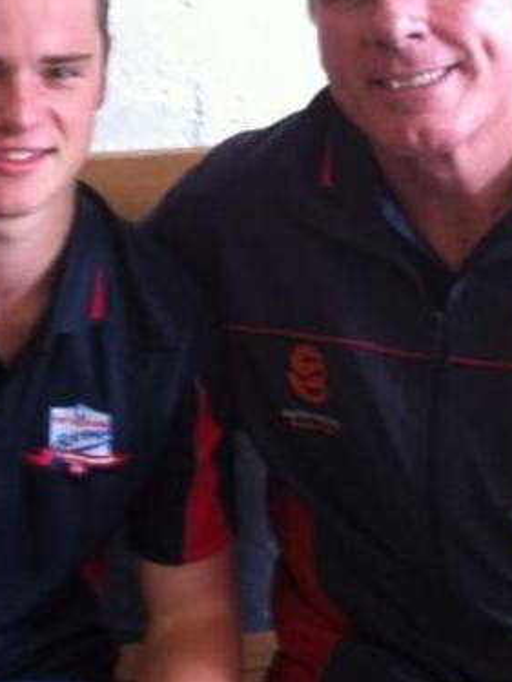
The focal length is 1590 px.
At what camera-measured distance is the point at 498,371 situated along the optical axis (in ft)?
4.49

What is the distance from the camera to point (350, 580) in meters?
1.49

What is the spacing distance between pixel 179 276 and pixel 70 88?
23cm

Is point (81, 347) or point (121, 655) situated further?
point (121, 655)

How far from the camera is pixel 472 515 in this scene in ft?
4.57

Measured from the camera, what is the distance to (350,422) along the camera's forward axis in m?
1.42

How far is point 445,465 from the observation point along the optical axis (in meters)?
1.39

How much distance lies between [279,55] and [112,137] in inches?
8.3

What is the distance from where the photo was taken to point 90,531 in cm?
144

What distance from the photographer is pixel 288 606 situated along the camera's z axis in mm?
1573

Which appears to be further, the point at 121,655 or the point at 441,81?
the point at 121,655

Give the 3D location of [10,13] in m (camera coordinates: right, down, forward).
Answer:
(-0.19, -0.26, 1.26)

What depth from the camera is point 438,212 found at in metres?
1.40

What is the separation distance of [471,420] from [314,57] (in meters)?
0.60

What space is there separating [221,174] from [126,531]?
1.16ft

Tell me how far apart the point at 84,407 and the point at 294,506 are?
25 cm

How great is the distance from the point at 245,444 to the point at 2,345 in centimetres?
48

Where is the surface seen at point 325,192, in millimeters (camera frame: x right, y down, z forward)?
(62, -133, 1428)

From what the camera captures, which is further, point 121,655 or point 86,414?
point 121,655

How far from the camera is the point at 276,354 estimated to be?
1.46m

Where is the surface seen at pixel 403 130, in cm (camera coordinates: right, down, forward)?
(12, -17, 132)
